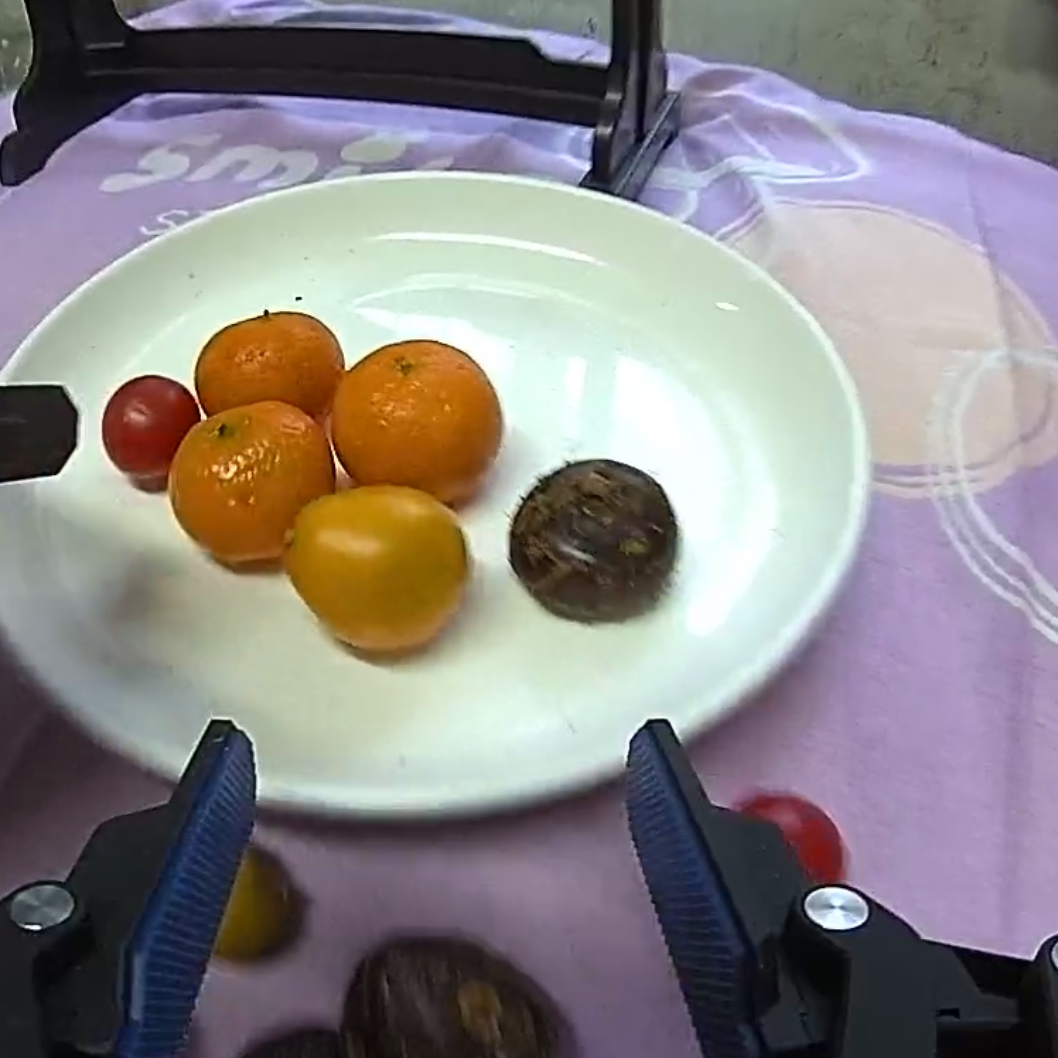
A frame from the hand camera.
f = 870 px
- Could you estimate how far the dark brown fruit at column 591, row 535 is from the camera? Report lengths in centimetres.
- ~20.4 centimetres
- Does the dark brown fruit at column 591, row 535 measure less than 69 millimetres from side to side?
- Yep
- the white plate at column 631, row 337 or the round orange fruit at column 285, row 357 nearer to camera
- The round orange fruit
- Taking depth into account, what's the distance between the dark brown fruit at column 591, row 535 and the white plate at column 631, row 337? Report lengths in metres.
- ~0.105 metres
